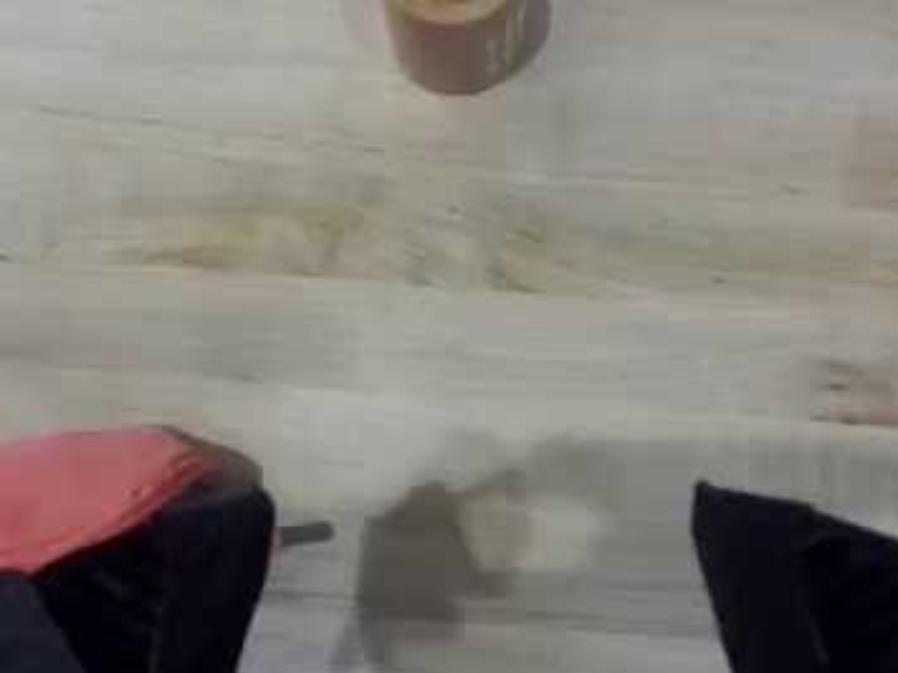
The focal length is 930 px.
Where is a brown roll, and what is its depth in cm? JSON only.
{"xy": [461, 39], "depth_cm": 35.0}
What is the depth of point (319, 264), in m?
0.387
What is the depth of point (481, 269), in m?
0.387
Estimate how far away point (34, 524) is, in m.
0.299
